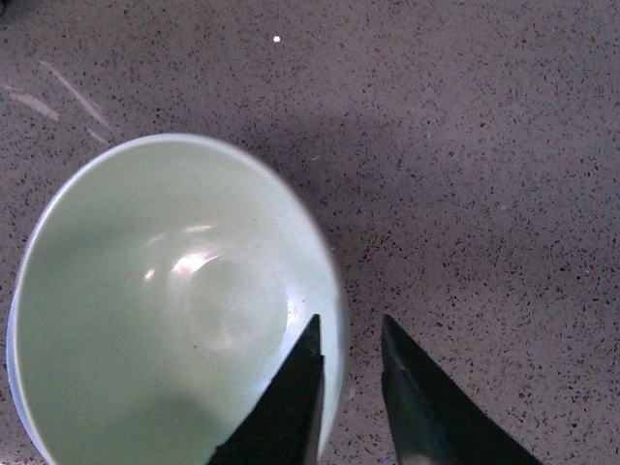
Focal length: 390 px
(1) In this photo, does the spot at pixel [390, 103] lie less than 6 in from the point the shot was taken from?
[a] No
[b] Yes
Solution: [a] No
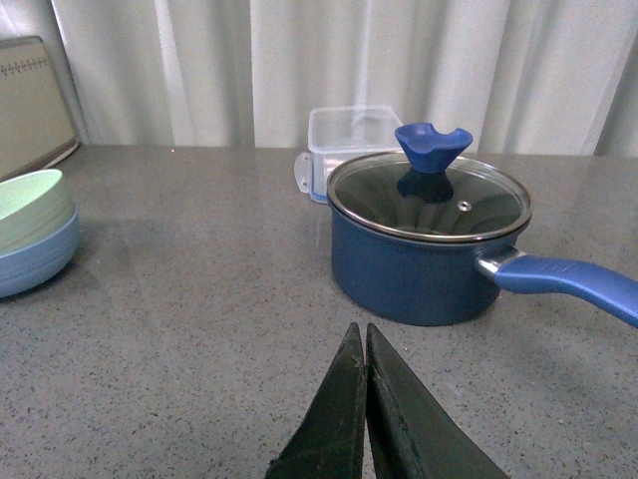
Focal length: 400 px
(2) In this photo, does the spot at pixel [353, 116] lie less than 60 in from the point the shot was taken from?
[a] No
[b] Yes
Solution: [b] Yes
